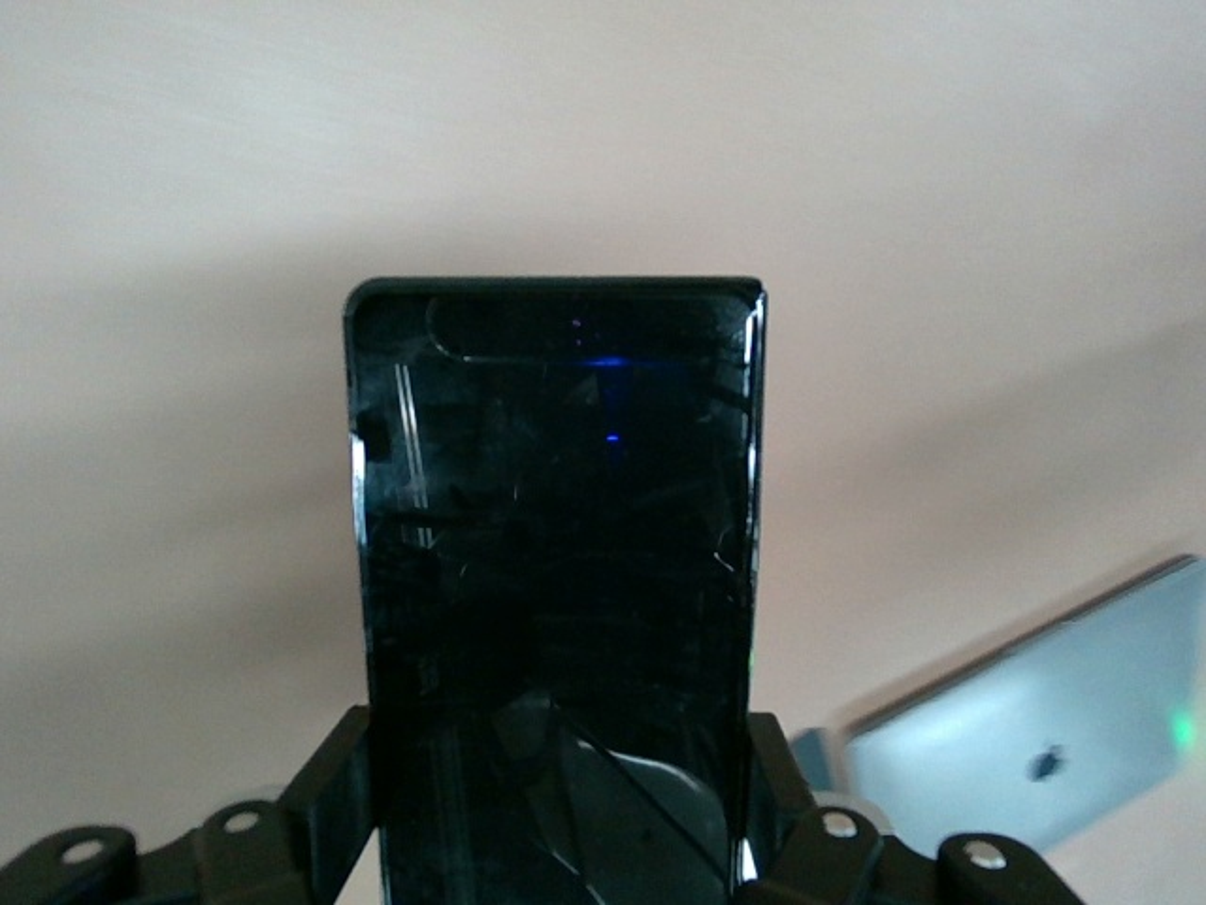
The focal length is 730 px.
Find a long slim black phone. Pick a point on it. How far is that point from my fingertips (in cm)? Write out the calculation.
Where the fingertips would meet: pixel (563, 737), depth ≈ 16.4 cm
Long slim black phone: pixel (554, 432), depth ≈ 11.9 cm
Ahead = object depth − fingertip depth = 11.9 − 16.4 = -4.5 cm
Right of the fingertips ≈ 0.2 cm
Down from the fingertips ≈ -6.7 cm
Straight-line distance = √(ahead² + right² + down²) = √((-4.5)² + 0.2² + (-6.7)²) = 8.1 cm
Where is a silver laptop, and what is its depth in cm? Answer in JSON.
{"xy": [1069, 721], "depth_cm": 50.4}
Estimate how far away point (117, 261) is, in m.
0.241
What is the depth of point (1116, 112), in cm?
36.5
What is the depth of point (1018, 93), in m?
0.342
